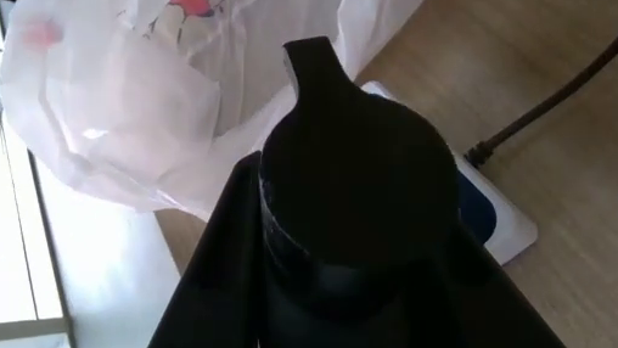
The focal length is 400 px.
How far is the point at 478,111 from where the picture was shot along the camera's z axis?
0.218m

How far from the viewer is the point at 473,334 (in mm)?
70

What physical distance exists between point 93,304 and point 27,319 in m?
0.323

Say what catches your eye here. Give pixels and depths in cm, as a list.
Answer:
- bag (145, 79): 31.1 cm

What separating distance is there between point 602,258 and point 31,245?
7.595 feet

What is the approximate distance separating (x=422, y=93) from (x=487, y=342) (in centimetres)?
18.8

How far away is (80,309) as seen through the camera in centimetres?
171.9

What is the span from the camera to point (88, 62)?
285 millimetres

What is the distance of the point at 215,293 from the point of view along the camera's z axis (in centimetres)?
7.8

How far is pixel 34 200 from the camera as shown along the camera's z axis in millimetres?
2003

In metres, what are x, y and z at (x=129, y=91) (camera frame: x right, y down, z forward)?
(-0.139, -0.064, 0.305)

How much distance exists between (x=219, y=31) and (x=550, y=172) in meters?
0.281

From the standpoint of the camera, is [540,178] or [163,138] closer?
[540,178]

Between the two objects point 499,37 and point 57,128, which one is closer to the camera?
point 499,37

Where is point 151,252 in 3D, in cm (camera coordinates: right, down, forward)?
(-63.9, 31.8, 158.2)

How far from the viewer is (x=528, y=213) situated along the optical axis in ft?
0.646

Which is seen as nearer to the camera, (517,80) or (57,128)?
(517,80)

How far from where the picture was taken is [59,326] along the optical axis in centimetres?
170.9
